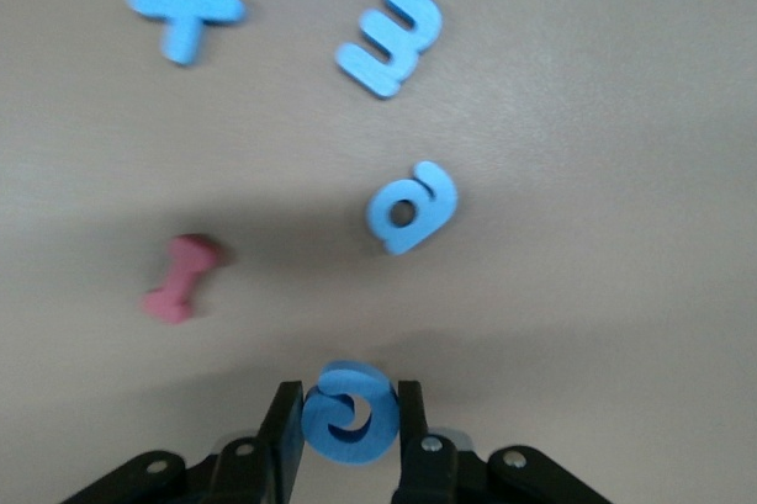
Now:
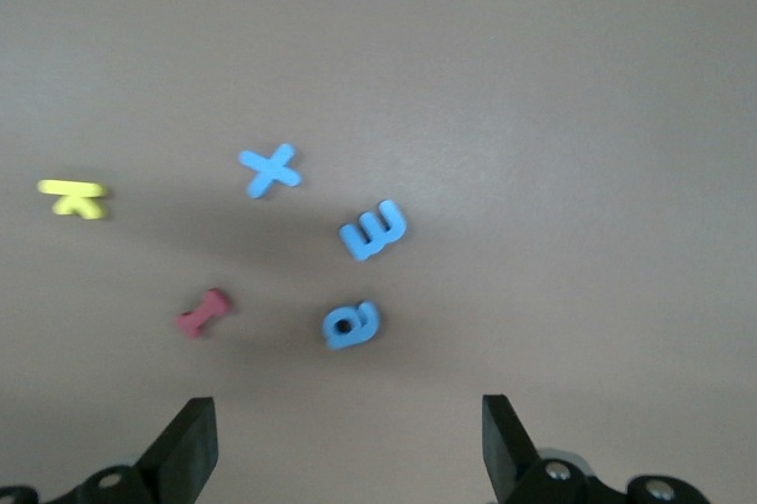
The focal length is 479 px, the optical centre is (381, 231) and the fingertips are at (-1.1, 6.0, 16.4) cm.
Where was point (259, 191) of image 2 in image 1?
[187, 50]
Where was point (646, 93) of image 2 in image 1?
out of view
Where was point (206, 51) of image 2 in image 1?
out of view
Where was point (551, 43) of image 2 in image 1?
out of view
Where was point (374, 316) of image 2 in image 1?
[445, 180]
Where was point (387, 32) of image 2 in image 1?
out of view
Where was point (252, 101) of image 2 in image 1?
out of view
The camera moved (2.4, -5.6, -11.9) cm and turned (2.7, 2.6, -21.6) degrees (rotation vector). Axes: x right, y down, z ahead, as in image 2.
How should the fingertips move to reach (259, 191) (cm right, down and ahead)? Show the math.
Same point in image 1: (187, 50)
Lens distortion: small
Corrected for the turn = (187, 50) rotated by (-2.7, -2.6, 21.6) degrees = (242, 10)
Disparity in y = 10 - 191 = -181 px
Pixels from centre = 10 - 231 = -221 px
Depth = (focal length * move down - pixels from centre * move ahead) / disparity = (479 * (-5.6) - (-221) * (-11.9)) / (-181) = (-2682.4 - 2629.9) / (-181) = -5312.3 / (-181) = 29.3 cm
Right of the camera = (x - centre x) * depth / focal length = (259 - 381) * 29.3 / 479 = -7.5 cm
Down from the camera = (y - centre y) * depth / focal length = (191 - 231) * 29.3 / 479 = -2.4 cm
Offset = (right, down, depth) - fingertips = (-7.5, -2.4, 29.3) - (-1.1, 6.0, 16.4) = (-6.4, -8.4, 12.9) cm
Between the fingers? no
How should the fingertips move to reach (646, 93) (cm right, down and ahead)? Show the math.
Same point in image 1: out of view, so can't triangulate
Depth by eye ~ 29.0 cm
Right of the camera ~ 16.3 cm
Down from the camera ~ -8.5 cm
Offset = (right, down, depth) - fingertips = (16.3, -8.5, 29.0) - (-1.1, 6.0, 16.4) = (17.4, -14.5, 12.6) cm
Between the fingers? no
